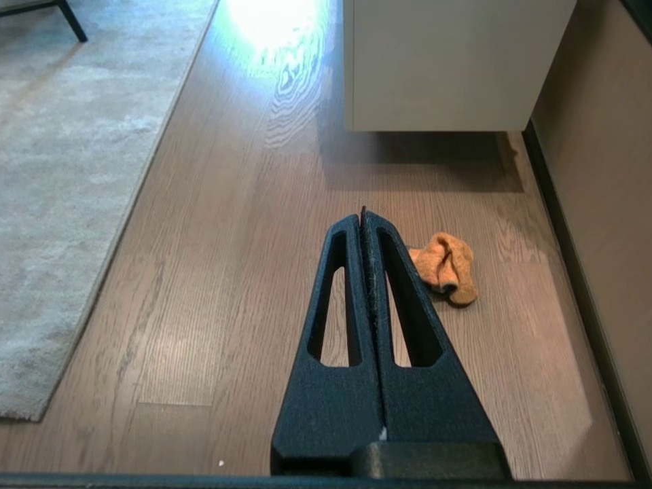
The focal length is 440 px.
Give me the depth of the surface at (128, 158). Give it in centimeters. Round it. Number only.

106

From this vantage point, how far off is the surface at (229, 157) (centimeters)? Round it. Number only.

106

nearer the camera? the surface at (267, 52) or the surface at (178, 385)

surface at (178, 385)

How far away does the surface at (38, 63) sit from the point where this was shot (centimeters)? Round it. Number only.

133

What's the depth of the surface at (117, 91) in this frame (centimeters)? Round it. Number only.

123

I want to know how far the surface at (206, 237) is from the camera. Give it in centimeters. Round it. Number only.

92

How far is the surface at (267, 52) away from the surface at (229, 157) (centimeters)? Round it. Number only.

47

